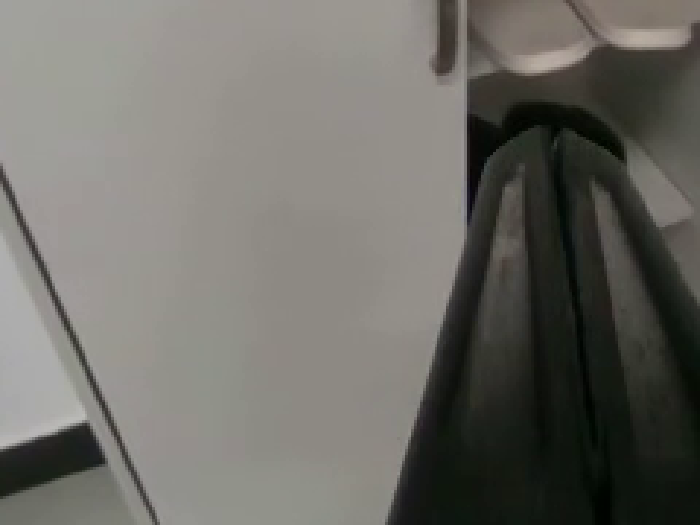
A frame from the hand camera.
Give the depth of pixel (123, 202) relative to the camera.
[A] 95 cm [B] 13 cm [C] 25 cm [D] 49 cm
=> D
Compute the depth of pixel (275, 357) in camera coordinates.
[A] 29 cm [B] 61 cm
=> B
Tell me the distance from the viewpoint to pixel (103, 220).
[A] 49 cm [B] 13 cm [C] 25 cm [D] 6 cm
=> A
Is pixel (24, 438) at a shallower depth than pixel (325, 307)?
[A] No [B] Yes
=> A
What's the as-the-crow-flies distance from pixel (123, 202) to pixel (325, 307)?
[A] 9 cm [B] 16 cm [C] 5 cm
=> B
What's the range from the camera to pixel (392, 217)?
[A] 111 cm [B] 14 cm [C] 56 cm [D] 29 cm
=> C
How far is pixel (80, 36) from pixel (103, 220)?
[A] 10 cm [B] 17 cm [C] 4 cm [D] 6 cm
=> A
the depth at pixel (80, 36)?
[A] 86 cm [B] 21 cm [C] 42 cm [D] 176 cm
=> C
